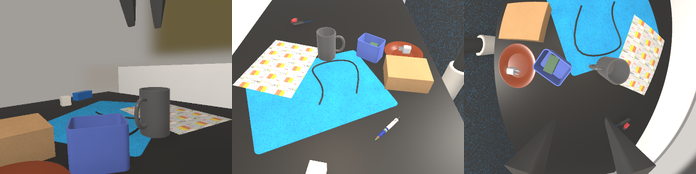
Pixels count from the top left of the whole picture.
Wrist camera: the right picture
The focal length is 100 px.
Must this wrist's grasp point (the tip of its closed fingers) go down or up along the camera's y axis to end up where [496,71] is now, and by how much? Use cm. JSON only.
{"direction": "up", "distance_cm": 11.3}

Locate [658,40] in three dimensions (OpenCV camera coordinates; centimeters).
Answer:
(36.1, -21.6, 33.3)

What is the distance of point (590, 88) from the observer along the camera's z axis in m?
0.38

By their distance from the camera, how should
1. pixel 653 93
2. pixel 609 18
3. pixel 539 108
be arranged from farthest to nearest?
pixel 653 93 → pixel 539 108 → pixel 609 18

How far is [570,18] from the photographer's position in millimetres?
285

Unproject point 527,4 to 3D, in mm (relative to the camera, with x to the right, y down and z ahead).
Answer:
(-156, -248, 203)

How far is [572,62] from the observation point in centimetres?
33.8

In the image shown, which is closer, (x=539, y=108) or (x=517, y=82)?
(x=517, y=82)

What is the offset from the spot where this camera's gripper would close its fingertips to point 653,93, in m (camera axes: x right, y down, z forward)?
(0.377, -0.018, 0.275)

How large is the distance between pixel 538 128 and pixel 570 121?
6.05 inches

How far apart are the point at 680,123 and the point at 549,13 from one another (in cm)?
78.3

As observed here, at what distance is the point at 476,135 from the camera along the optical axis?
9.87 inches

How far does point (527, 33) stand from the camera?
0.774ft

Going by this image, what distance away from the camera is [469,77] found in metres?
0.24

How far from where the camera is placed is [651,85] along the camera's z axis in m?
0.41

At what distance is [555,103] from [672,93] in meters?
0.65

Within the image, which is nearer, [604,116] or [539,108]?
[539,108]

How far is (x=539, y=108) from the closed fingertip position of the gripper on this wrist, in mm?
289

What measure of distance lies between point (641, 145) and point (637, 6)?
0.90 metres

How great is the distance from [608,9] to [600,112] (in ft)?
1.35

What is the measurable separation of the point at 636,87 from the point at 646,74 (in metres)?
0.07

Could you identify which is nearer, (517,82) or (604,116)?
(517,82)

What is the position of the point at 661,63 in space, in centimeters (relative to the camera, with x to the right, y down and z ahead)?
(40.0, -11.3, 37.5)

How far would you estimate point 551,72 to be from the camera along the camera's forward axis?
11.46 inches

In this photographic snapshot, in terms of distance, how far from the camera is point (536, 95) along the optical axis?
364 millimetres

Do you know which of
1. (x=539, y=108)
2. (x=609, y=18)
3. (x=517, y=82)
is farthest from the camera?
(x=539, y=108)

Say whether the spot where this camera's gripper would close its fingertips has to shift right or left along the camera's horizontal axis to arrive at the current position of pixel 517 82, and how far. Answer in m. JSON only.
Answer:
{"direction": "left", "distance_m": 0.233}
